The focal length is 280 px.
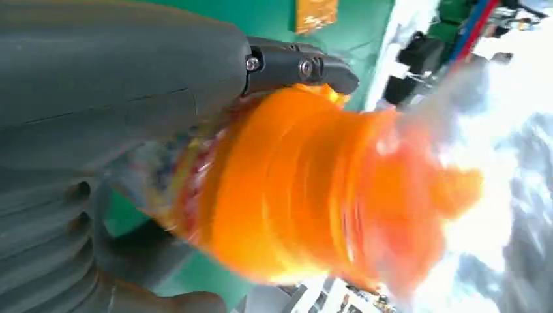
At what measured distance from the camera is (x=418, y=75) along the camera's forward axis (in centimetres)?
86.7

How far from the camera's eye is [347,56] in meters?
0.603

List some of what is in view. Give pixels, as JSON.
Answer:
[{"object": "bottle", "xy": [306, 189]}]
